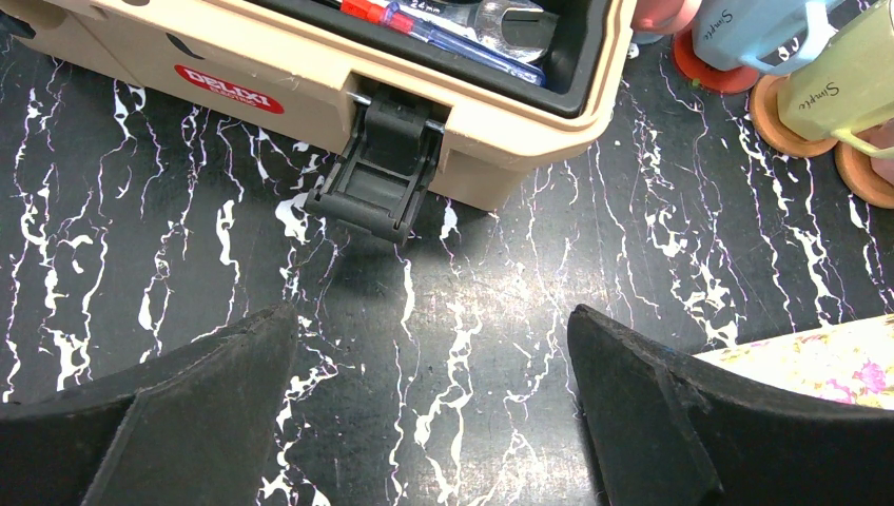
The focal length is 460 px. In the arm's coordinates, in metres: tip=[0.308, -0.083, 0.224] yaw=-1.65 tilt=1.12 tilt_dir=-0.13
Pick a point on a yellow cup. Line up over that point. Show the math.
Yellow cup: pixel (836, 94)
Spot straight below the gripper: (409, 343)
Offset right in the image: about 0.328 m
Offset up in the image: about 0.190 m
Image right, in the arm's axes = (cos(yaw), sin(yaw)) = (cos(-1.65), sin(-1.65)) = (-0.079, -0.997)
Image up, in the arm's axes = (-sin(yaw), cos(yaw)) = (0.997, -0.079)
Move = offset right * image right + offset up * image up = 0.328 * (-0.079, -0.997) + 0.190 * (0.997, -0.079) = (0.164, -0.342) m
Goal = tip + move = (0.308, -0.083) + (0.164, -0.342) = (0.472, -0.425) m
Distance to move = sqrt(0.164^2 + (-0.342)^2) = 0.379 m
Lined up to begin with (within 0.02 m)? 0.379 >= 0.02, so no
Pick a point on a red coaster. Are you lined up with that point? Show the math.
Red coaster: pixel (734, 81)
Spot straight below the gripper: (409, 343)
Offset right in the image: about 0.300 m
Offset up in the image: about 0.242 m
Image right, in the arm's axes = (cos(yaw), sin(yaw)) = (cos(-1.65), sin(-1.65)) = (-0.079, -0.997)
Image up, in the arm's axes = (-sin(yaw), cos(yaw)) = (0.997, -0.079)
Move = offset right * image right + offset up * image up = 0.300 * (-0.079, -0.997) + 0.242 * (0.997, -0.079) = (0.218, -0.318) m
Goal = tip + move = (0.308, -0.083) + (0.218, -0.318) = (0.526, -0.401) m
Distance to move = sqrt(0.218^2 + (-0.318)^2) = 0.386 m
Lined up (within 0.02 m)? 0.386 >= 0.02, so no
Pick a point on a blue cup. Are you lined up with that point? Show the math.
Blue cup: pixel (743, 28)
Spot straight below the gripper: (409, 343)
Offset right in the image: about 0.262 m
Offset up in the image: about 0.247 m
Image right, in the arm's axes = (cos(yaw), sin(yaw)) = (cos(-1.65), sin(-1.65)) = (-0.079, -0.997)
Image up, in the arm's axes = (-sin(yaw), cos(yaw)) = (0.997, -0.079)
Move = offset right * image right + offset up * image up = 0.262 * (-0.079, -0.997) + 0.247 * (0.997, -0.079) = (0.226, -0.281) m
Goal = tip + move = (0.308, -0.083) + (0.226, -0.281) = (0.534, -0.364) m
Distance to move = sqrt(0.226^2 + (-0.281)^2) = 0.361 m
Lined up (within 0.02 m)? 0.361 >= 0.02, so no
